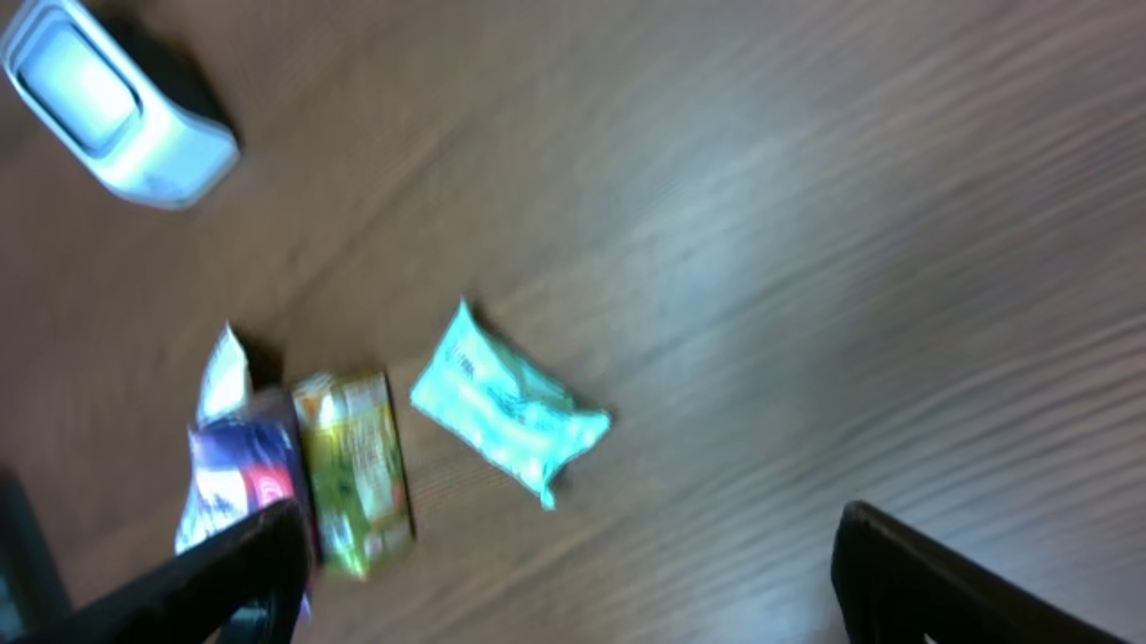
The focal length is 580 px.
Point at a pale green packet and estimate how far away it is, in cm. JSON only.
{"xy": [495, 401], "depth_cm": 37.4}
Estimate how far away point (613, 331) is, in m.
0.373
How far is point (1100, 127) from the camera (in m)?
0.280
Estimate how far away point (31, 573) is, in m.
0.582
